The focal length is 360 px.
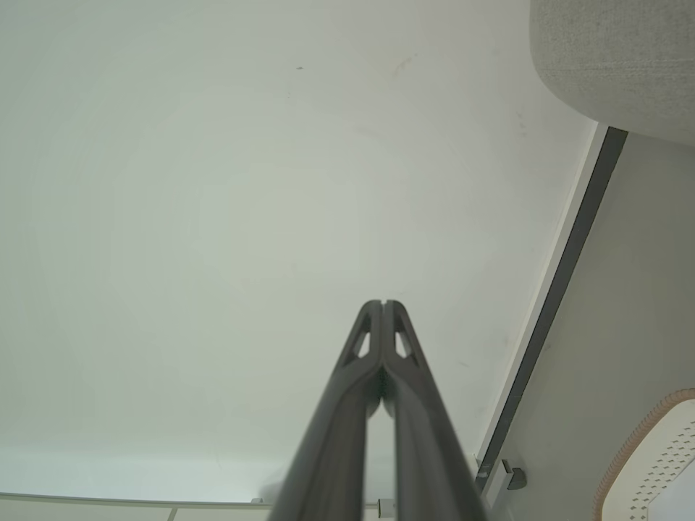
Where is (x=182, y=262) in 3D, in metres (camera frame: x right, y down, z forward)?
(-0.335, 0.005, 0.763)

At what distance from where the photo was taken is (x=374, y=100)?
61.1cm

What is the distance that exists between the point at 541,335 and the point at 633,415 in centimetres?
29.3

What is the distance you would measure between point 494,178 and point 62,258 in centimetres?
87.6

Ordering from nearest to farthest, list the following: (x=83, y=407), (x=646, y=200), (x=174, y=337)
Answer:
(x=646, y=200) < (x=174, y=337) < (x=83, y=407)

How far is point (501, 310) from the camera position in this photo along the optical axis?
0.789 m

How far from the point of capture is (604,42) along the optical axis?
0.769 ft

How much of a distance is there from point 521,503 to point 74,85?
133.8cm

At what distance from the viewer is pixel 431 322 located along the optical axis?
0.810 meters

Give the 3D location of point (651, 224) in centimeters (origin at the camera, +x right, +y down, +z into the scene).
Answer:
(51.2, -6.4, 54.0)

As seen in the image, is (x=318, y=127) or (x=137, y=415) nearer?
(x=318, y=127)

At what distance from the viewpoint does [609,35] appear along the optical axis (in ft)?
0.748

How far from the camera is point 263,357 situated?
0.870m

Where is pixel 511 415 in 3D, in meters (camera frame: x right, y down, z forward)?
(0.469, 0.447, 0.940)

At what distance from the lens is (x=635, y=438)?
0.371m

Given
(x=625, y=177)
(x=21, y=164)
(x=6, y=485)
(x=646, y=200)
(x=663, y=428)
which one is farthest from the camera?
(x=6, y=485)

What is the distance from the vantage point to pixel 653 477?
1.276 ft

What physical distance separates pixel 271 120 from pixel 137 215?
0.323m

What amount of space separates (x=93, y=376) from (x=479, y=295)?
3.168ft

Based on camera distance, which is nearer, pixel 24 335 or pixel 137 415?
pixel 24 335

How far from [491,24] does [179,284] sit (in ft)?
2.485

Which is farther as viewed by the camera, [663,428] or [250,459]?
[250,459]

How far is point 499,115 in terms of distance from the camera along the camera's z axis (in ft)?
2.005
